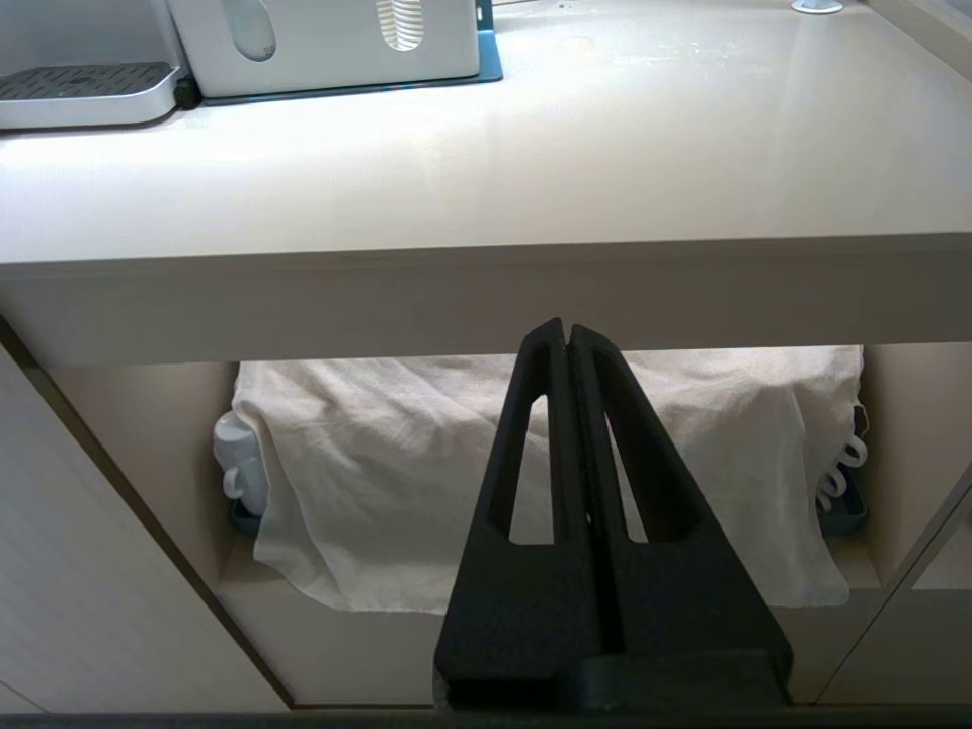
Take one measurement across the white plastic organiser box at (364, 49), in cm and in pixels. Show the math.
Real span ≈ 27.6 cm
Endpoints: (185, 49), (478, 49)
Apparent span = 478 − 185 = 293 px
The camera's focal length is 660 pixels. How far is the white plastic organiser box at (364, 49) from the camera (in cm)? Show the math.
Distance from the camera = focal length × real span / apparent span = 660 × 27.6 / 293 = 62.2 cm
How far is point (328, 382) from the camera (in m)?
0.796
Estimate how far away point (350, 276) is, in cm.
45.6
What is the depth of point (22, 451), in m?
0.600
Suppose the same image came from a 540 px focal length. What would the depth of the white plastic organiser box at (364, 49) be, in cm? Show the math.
Distance from the camera = focal length × real span / apparent span = 540 × 27.6 / 293 = 50.9 cm
